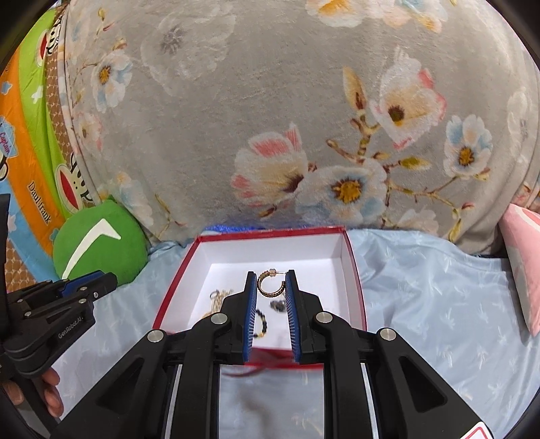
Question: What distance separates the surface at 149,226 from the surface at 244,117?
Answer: They're about 0.450 m apart.

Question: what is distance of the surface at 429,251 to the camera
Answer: The camera is 0.388 m from the surface at 429,251.

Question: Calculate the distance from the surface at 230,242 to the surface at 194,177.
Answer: I get 0.176 m.

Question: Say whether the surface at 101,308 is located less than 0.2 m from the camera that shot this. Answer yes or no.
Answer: no

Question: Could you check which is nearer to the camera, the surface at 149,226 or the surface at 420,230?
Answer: The surface at 420,230, I think.

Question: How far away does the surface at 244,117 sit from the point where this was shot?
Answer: 0.354 m from the camera.

